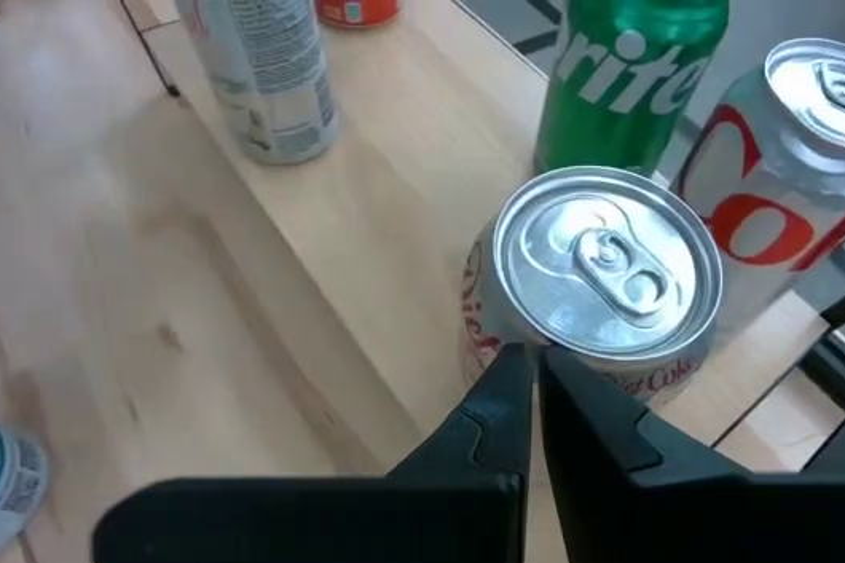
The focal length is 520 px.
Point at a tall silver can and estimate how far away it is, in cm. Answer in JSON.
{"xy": [255, 37], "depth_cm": 21.9}
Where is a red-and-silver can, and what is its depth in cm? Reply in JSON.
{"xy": [823, 125], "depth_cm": 15.4}
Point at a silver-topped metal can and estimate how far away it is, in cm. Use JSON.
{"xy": [592, 271], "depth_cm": 13.1}
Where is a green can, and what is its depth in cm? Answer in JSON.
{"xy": [635, 47], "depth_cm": 19.5}
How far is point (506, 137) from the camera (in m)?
0.31
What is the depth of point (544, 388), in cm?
9.3
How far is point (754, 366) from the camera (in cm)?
24.7
